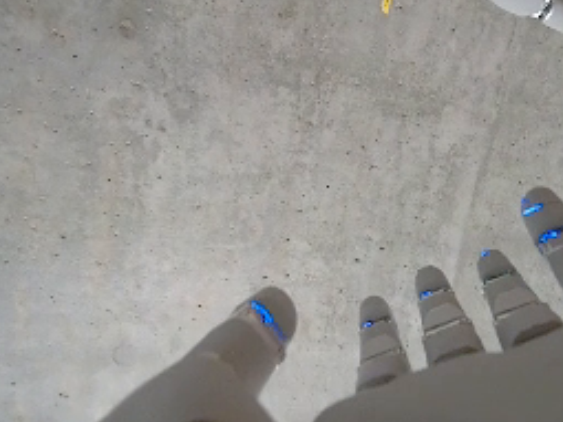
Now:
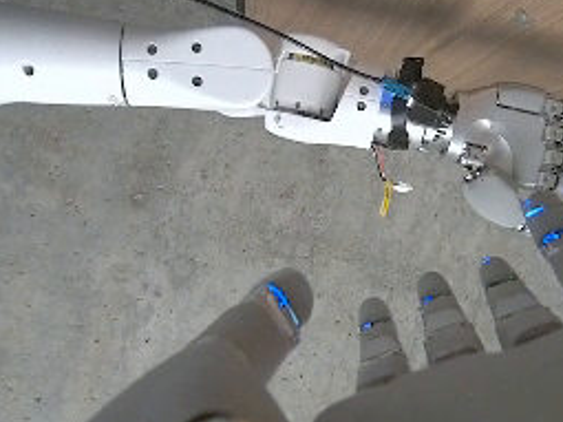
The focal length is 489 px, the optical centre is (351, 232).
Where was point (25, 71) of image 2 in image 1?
out of view
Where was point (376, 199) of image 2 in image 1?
[385, 15]
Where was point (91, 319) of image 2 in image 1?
[100, 158]
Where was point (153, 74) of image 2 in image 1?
out of view
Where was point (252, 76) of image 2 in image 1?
out of view
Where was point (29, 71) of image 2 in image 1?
out of view
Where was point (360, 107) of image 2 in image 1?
out of view
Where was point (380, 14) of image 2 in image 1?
out of view
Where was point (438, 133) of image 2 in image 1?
out of view
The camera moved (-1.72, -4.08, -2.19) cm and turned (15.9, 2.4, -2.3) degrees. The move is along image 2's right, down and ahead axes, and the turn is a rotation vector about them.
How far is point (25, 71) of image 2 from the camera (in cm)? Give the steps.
In image 1: out of view, so can't triangulate
Estimated depth ≈ 41.8 cm
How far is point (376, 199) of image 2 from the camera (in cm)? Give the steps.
In image 1: (385, 15)
Lens distortion: small, but non-square pixels can throw off triangulation
Estimated depth ≈ 94.5 cm
